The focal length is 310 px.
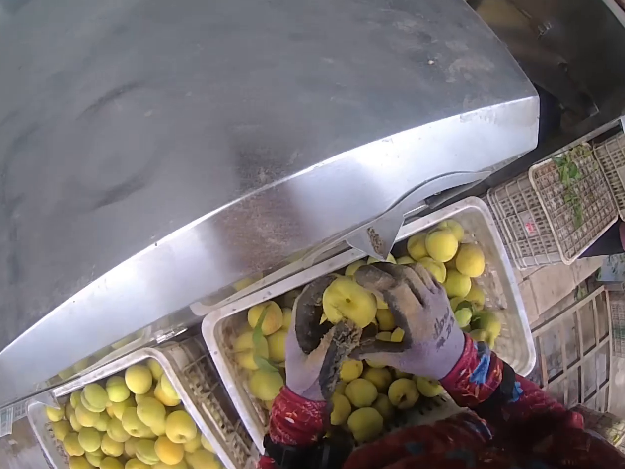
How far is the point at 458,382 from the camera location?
0.269 m

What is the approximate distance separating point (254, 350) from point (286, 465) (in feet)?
0.703

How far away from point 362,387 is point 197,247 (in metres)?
0.483

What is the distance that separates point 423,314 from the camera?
0.264m

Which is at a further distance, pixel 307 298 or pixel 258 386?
pixel 258 386

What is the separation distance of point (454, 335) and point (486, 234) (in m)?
0.305

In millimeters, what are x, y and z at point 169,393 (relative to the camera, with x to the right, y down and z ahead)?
(-265, 278, 455)

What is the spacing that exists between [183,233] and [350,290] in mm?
189

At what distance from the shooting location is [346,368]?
53.9 centimetres

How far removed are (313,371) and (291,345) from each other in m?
0.041

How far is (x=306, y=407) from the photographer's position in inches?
11.27

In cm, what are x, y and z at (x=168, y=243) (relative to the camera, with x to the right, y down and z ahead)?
(-7.9, 0.3, 15.4)

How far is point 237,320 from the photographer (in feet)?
1.970

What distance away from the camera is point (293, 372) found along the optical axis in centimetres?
29.8

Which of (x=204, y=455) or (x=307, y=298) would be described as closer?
(x=307, y=298)

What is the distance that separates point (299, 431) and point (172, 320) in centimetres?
35.0

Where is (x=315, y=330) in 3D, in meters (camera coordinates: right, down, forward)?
(0.003, 0.105, 0.323)

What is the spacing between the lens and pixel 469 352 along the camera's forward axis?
275mm

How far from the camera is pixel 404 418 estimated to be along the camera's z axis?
0.488 meters

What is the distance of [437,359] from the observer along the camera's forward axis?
0.268 m
